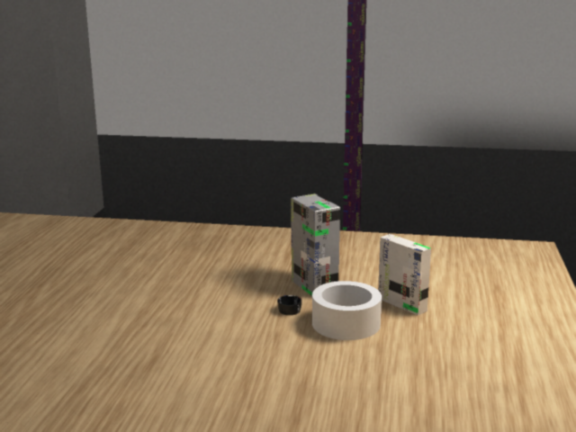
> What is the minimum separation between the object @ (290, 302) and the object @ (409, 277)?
130 millimeters
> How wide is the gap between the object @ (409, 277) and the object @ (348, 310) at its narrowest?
50 millimeters
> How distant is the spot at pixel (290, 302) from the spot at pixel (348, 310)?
147 millimeters
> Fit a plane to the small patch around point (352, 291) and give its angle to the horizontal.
90 deg
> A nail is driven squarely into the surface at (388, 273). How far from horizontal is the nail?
0 deg
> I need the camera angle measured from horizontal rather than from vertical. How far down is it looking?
19 deg
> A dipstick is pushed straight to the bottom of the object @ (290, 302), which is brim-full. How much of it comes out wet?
16 millimeters
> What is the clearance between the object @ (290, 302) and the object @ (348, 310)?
26 millimeters
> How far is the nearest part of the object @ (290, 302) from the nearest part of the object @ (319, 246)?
40 millimeters
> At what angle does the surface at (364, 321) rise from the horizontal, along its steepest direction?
90 deg
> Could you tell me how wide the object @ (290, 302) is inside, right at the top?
35 millimeters
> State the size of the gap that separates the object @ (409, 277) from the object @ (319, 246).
67 millimeters
